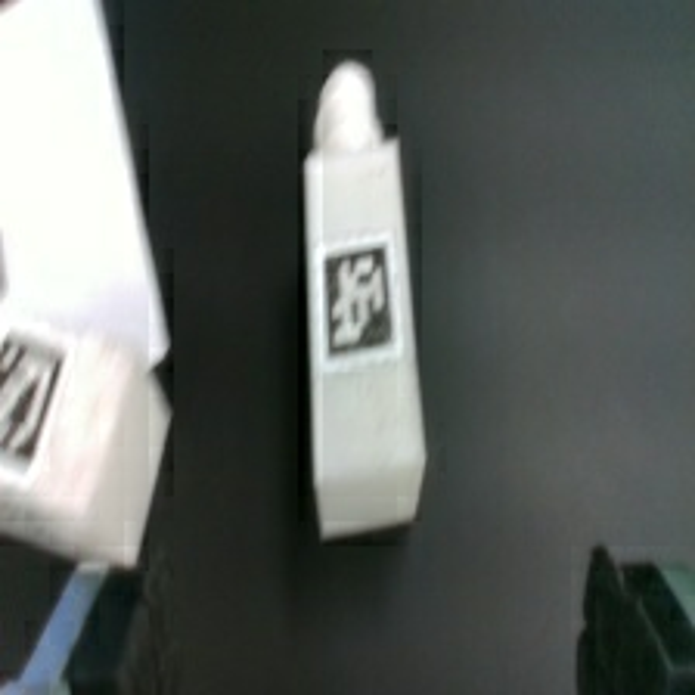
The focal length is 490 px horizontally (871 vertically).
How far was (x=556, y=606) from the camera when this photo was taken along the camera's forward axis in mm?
151

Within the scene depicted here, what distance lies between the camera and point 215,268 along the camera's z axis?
18.6 centimetres

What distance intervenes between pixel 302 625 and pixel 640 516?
0.110m

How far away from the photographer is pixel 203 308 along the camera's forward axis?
0.182 meters

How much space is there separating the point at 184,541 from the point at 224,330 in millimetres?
44

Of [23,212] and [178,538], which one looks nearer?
[178,538]

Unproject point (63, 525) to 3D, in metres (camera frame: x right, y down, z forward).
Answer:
(-0.078, 0.028, 0.132)

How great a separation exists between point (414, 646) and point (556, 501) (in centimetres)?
5.4

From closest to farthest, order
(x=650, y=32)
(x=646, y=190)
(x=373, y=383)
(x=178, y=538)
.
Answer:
(x=373, y=383)
(x=178, y=538)
(x=646, y=190)
(x=650, y=32)

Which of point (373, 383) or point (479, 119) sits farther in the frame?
point (479, 119)

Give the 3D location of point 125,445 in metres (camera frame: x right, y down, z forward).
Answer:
(-0.067, 0.017, 0.144)

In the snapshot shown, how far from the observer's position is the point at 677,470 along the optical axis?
0.162 m

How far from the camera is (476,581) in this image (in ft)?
0.504

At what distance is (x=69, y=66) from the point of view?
0.215m

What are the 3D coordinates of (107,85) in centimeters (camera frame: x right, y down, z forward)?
(-10.6, -6.2, 21.2)

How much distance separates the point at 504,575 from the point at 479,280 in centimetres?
6.1

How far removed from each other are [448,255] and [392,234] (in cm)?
4.1

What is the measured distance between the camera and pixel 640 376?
6.72 inches

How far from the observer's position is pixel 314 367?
141mm

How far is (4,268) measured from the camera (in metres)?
0.188

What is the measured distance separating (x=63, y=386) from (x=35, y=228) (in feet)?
0.243

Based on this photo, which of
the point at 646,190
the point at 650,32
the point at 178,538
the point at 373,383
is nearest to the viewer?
the point at 373,383

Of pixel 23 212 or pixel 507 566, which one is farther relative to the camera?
pixel 23 212
